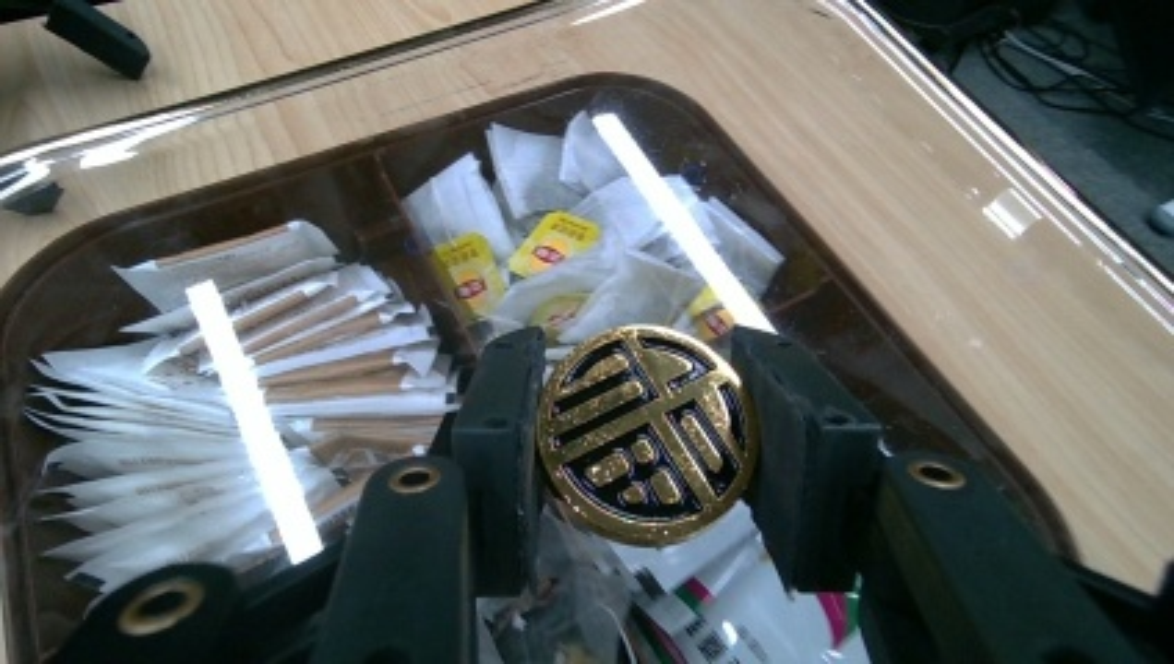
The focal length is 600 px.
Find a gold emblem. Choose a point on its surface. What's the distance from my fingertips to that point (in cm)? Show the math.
Where the fingertips would meet: pixel (633, 366), depth ≈ 11.2 cm
Gold emblem: pixel (646, 413), depth ≈ 9.1 cm
Ahead = object depth − fingertip depth = 9.1 − 11.2 = -2.1 cm
Right of the fingertips ≈ 0.0 cm
Down from the fingertips ≈ 0.6 cm
Distance = √(ahead² + right² + down²) = √((-2.1)² + 0.0² + 0.6²) = 2.2 cm
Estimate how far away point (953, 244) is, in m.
0.308
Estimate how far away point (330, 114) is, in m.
0.315
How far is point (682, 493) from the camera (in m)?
0.086
